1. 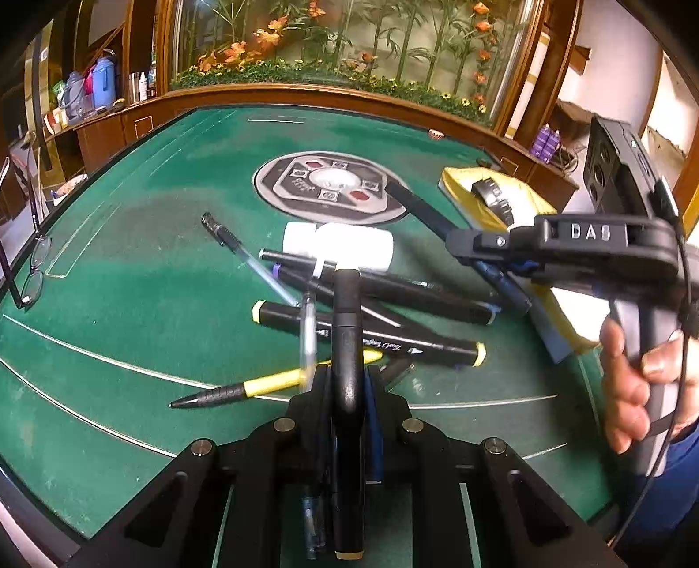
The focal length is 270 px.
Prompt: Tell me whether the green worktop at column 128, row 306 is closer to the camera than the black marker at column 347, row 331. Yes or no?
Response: no

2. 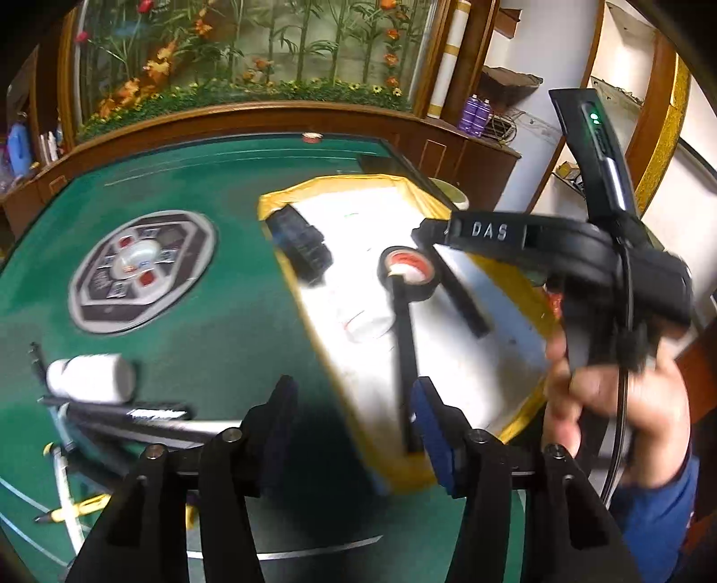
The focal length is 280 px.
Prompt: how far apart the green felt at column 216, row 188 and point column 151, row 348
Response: 26.4 centimeters

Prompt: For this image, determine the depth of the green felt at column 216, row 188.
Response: 33.5 centimeters

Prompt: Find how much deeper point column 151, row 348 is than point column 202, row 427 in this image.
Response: 3.3 centimeters

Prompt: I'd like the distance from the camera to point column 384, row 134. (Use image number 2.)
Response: 113.6 centimeters

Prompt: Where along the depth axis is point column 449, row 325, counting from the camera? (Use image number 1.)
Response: 19.8 centimeters

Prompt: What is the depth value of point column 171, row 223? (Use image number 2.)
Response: 27.2 centimeters

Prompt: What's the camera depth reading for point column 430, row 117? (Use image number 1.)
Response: 112.4 centimeters

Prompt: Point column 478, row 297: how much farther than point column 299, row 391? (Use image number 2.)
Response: 7.7 centimeters

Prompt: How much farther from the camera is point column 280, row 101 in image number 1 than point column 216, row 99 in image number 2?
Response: 21.4 centimeters

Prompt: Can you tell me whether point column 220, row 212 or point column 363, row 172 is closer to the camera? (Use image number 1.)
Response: point column 220, row 212

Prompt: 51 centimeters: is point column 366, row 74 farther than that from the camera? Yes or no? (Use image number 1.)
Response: yes

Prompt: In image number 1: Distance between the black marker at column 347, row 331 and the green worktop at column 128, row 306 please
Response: 16.8 centimeters

